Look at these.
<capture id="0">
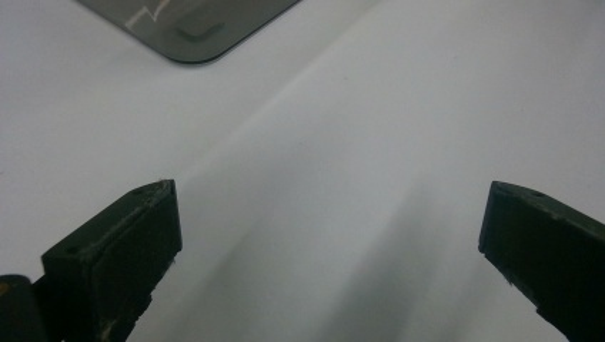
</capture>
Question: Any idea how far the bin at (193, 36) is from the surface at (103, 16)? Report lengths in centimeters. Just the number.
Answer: 5.8

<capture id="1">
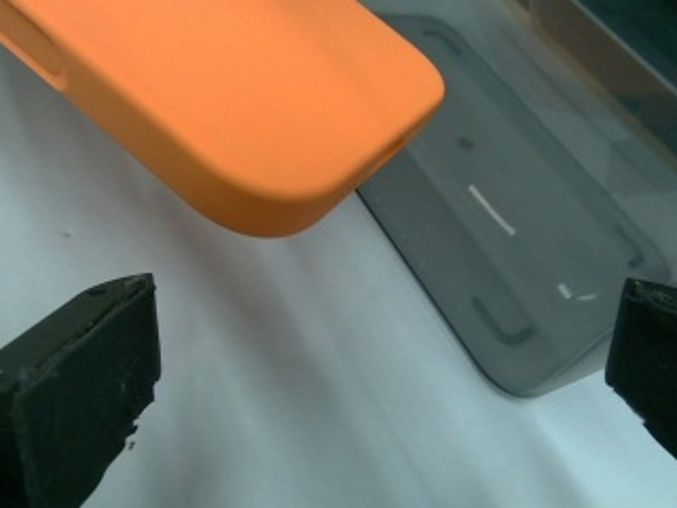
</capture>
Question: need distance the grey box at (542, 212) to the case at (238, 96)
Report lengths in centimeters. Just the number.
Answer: 19.5

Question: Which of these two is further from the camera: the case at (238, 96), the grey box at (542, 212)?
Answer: grey box

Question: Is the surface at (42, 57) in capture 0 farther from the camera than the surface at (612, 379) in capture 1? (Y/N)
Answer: Y

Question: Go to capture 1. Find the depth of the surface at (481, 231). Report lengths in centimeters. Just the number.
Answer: 20.3

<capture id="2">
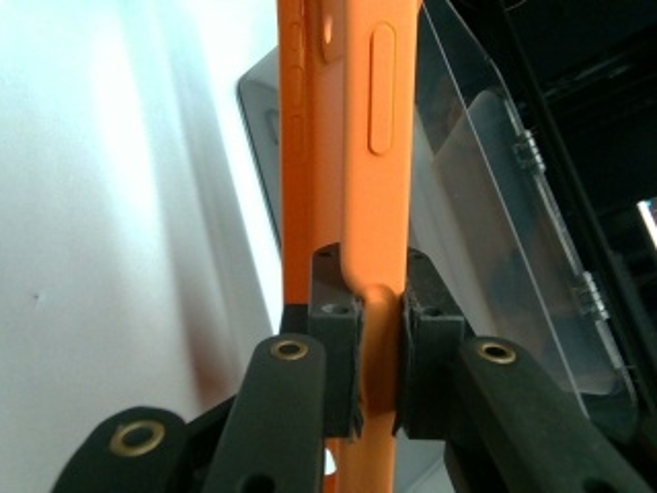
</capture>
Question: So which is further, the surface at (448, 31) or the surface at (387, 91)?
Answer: surface at (448, 31)

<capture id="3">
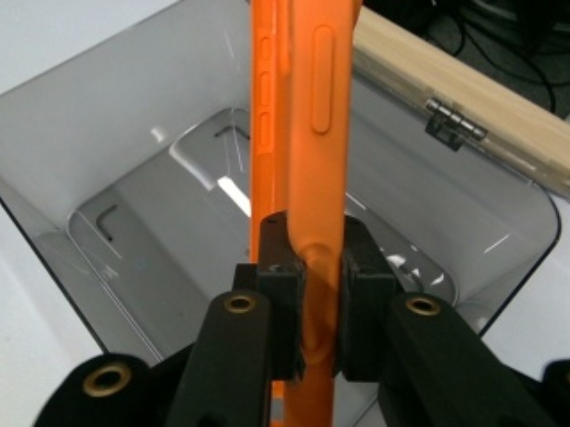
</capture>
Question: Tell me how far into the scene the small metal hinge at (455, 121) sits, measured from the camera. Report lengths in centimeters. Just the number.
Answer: 18.2

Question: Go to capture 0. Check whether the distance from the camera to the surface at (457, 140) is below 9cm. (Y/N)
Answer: N

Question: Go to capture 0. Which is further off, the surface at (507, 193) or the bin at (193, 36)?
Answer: bin at (193, 36)

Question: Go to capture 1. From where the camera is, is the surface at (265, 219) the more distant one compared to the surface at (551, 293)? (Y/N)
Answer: N

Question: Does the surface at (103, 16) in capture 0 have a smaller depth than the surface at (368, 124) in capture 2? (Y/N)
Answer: N

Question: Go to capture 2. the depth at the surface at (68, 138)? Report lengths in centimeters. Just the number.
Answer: 14.0

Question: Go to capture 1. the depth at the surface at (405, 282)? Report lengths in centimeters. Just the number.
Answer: 17.1

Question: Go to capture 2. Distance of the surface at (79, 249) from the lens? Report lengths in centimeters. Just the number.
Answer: 13.0

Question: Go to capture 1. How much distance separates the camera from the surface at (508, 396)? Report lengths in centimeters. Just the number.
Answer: 15.9

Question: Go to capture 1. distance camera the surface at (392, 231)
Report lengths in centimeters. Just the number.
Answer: 18.1

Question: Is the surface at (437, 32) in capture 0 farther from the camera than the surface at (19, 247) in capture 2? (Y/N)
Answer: Y

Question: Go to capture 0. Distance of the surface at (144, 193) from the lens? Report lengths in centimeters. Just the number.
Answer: 7.7

